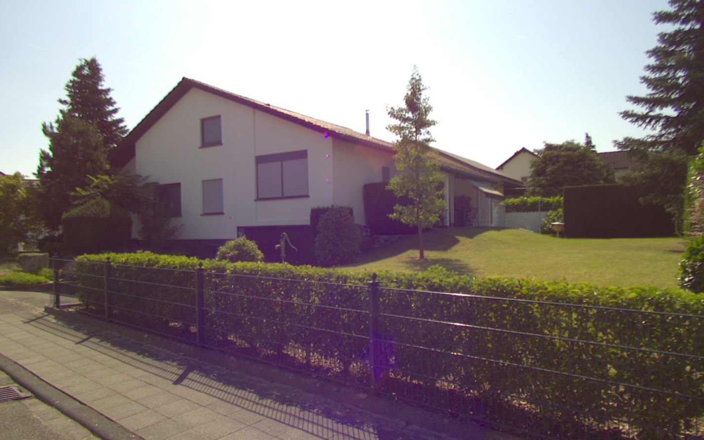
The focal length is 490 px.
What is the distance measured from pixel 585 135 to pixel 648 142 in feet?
109

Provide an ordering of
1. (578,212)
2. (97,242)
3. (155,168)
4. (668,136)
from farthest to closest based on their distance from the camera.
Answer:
1. (578,212)
2. (155,168)
3. (97,242)
4. (668,136)

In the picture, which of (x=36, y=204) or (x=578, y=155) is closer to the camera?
(x=36, y=204)

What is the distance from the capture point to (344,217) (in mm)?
14007

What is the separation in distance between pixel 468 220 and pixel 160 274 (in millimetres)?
21950

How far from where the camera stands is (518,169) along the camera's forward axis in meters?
55.6

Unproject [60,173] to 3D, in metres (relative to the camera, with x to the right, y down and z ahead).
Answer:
(-12.00, -1.87, 19.52)

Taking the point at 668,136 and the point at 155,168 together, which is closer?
the point at 668,136

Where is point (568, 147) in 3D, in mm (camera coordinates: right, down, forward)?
(14457, -4724, 33737)

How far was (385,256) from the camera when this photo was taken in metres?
15.2

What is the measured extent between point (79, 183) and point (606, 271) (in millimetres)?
19251

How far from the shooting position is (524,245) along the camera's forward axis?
57.6 ft

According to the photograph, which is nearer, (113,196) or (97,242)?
(97,242)

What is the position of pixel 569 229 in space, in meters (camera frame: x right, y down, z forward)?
(11.29, 0.51, 26.15)

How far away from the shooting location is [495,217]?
2775 centimetres

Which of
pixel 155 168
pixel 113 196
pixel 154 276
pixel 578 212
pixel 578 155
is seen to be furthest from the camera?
pixel 578 155

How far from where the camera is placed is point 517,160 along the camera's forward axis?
55.6m

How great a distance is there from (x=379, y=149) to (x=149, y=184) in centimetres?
1080

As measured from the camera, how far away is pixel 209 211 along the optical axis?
20040mm

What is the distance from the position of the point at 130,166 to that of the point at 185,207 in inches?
202

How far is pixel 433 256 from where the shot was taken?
14935 mm

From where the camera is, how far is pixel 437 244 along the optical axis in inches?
641

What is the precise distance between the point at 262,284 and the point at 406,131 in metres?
9.73
